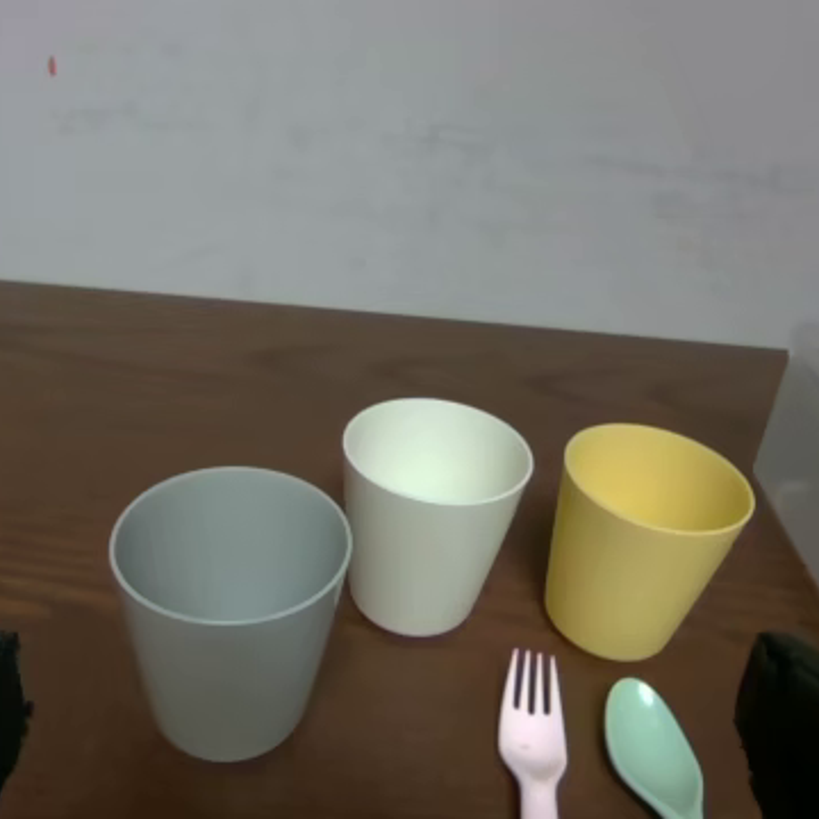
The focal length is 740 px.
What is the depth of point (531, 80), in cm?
52.6
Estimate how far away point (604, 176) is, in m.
0.56
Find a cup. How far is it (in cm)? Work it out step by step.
Location: (233, 538)
Endpoints: (176, 744), (252, 470)
Size in the image = √((252 − 176)² + (744 − 470)²) = 284 px
Physical size ≈ 9.9 cm
Distance from the camera = focal length × physical size ÷ size in the image = 740 × 9.9 ÷ 284 = 25.8 cm
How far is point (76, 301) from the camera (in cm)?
58.0
